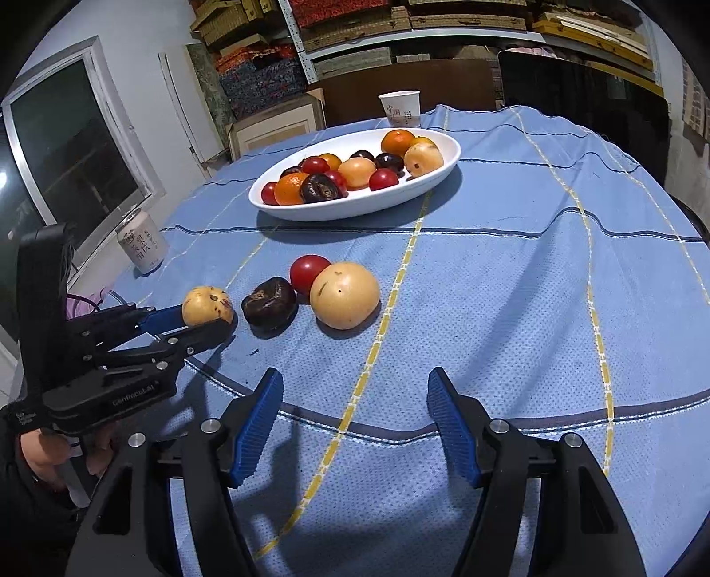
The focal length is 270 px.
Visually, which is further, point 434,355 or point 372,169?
point 372,169

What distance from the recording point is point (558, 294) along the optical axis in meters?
0.135

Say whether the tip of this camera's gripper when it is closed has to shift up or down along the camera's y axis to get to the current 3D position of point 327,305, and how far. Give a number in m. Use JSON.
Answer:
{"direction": "up", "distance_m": 0.035}

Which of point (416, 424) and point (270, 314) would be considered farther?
point (270, 314)

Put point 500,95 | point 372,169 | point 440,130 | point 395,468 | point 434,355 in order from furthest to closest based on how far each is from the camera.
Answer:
point 500,95, point 440,130, point 372,169, point 434,355, point 395,468

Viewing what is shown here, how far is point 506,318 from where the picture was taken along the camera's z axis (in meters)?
0.144

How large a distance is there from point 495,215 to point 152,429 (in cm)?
33.4

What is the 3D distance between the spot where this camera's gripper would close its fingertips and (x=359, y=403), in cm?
1.9

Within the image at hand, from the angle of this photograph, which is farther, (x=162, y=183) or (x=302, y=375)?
(x=162, y=183)

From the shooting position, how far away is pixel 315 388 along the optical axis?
14.9cm

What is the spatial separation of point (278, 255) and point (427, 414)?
191mm

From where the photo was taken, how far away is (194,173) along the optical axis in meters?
1.230

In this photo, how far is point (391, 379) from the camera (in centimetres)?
14.2

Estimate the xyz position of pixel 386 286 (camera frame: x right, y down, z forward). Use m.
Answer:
(0.020, -0.012, 0.187)

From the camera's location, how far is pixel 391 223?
0.774 feet

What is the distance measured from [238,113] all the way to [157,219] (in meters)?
0.838

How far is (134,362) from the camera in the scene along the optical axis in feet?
0.377

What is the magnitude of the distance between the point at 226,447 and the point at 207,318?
0.128 meters

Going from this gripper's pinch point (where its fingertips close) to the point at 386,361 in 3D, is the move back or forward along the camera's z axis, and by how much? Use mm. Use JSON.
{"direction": "forward", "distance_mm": 21}

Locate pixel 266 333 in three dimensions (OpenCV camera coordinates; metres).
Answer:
(-0.064, 0.022, 0.188)

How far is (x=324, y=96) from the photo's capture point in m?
1.078

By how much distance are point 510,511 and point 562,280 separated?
151mm

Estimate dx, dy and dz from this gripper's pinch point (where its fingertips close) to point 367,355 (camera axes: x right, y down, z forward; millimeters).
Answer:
(5, -6, 27)

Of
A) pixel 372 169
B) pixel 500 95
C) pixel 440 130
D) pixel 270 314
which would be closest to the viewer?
pixel 270 314

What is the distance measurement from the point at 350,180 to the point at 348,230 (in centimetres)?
7.1

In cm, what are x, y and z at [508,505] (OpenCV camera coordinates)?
(3.6, 4.7, 4.3)

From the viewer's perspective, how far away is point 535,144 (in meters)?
0.308
